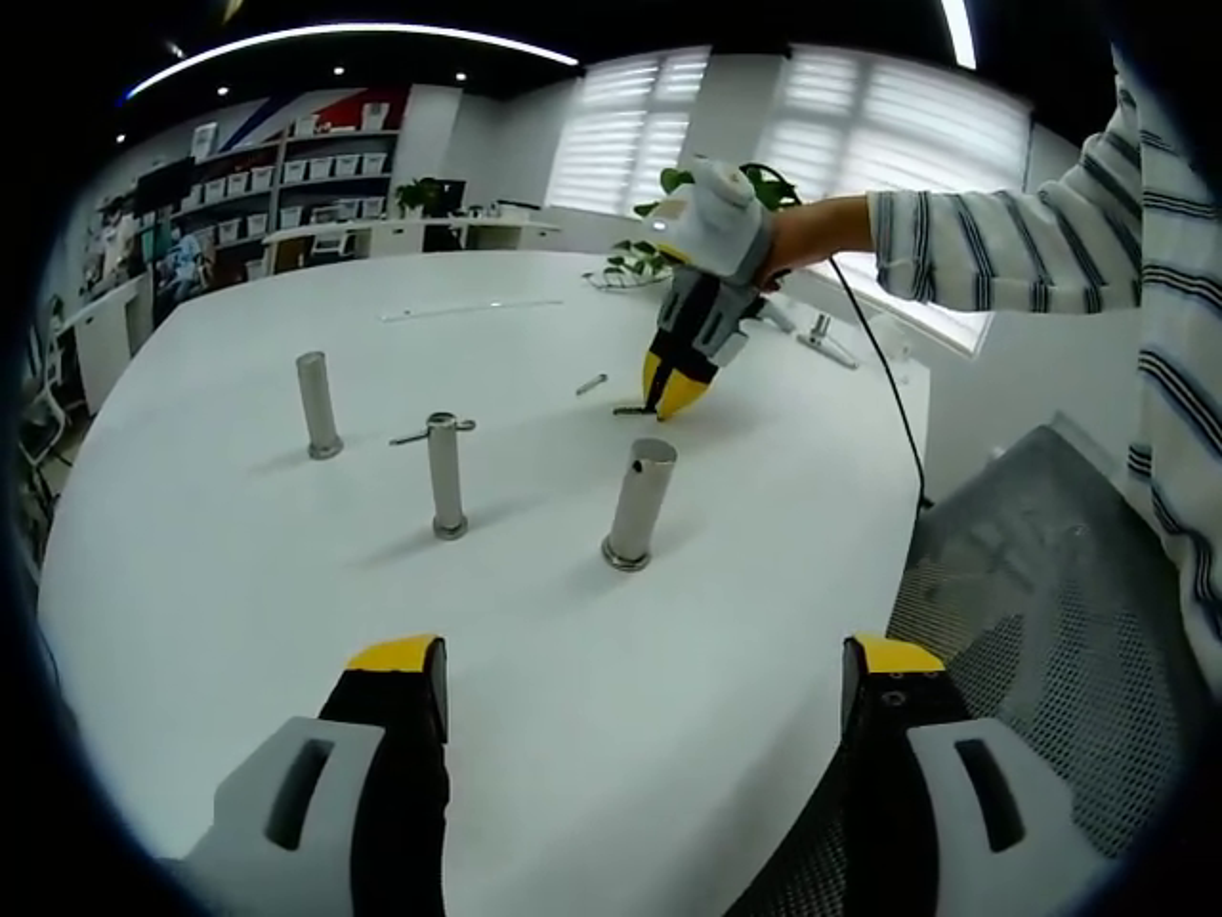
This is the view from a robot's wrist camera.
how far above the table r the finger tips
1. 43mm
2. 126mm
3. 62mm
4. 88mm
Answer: 1
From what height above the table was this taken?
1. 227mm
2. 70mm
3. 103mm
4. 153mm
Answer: 4
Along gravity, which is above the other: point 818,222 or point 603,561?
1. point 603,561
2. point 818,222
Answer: 2
